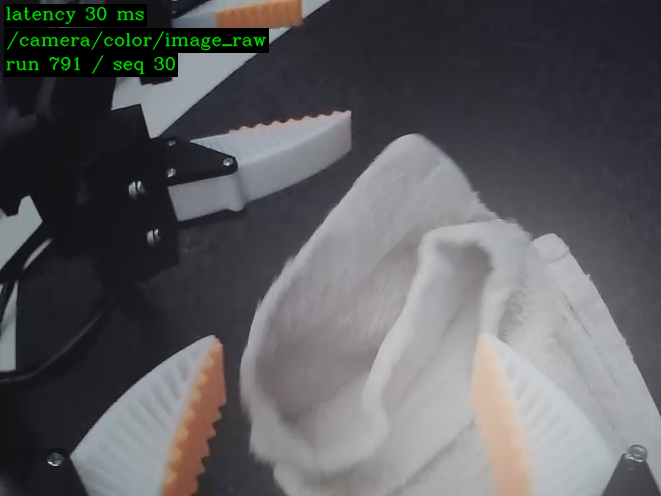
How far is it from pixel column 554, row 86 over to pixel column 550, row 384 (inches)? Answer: approximately 6.7 in
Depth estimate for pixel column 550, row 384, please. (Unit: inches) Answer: approximately 4.4 in
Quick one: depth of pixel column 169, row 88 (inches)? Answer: approximately 17.3 in
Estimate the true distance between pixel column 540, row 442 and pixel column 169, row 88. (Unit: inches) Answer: approximately 16.7 in
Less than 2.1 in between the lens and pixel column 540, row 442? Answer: no
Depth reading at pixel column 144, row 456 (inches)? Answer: approximately 3.6 in
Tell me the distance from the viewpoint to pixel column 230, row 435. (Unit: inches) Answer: approximately 9.5 in
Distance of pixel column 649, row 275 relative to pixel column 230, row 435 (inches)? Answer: approximately 7.4 in
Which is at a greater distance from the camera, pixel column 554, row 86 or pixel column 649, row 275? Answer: pixel column 554, row 86
